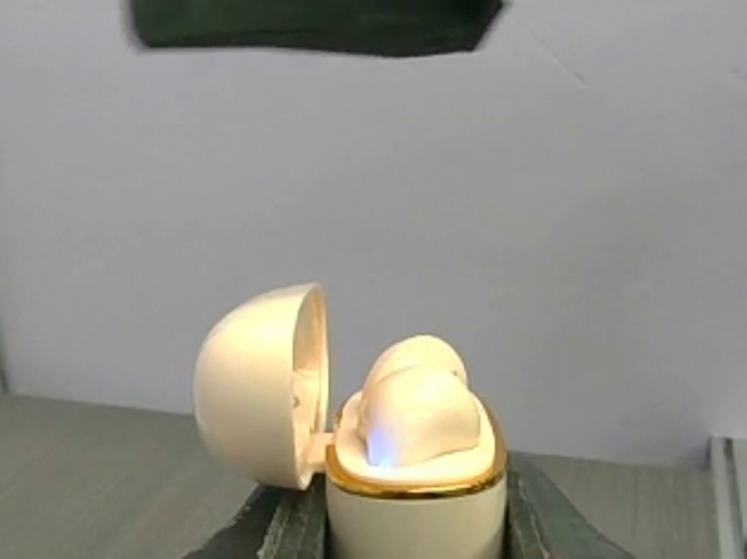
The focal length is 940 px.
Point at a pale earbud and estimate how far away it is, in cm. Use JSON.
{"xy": [417, 417], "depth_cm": 11.0}
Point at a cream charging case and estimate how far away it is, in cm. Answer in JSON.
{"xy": [417, 529], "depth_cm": 10.7}
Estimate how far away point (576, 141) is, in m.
0.753
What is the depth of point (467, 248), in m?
0.803
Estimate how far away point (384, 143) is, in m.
0.785
